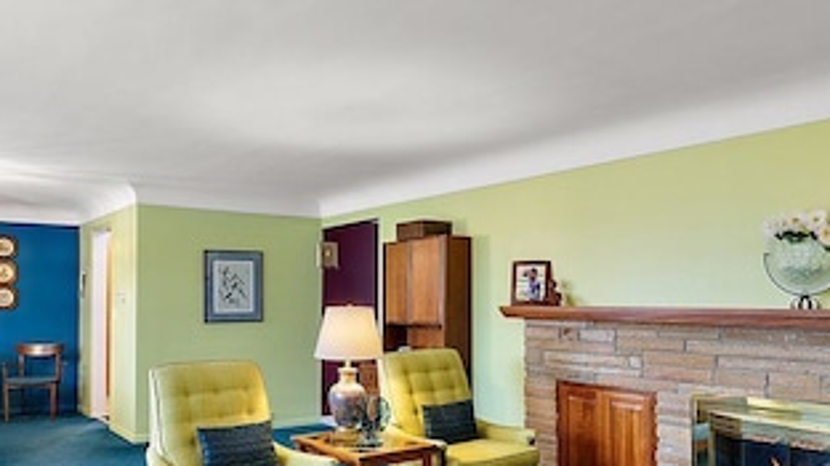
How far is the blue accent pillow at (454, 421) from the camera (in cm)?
458.6
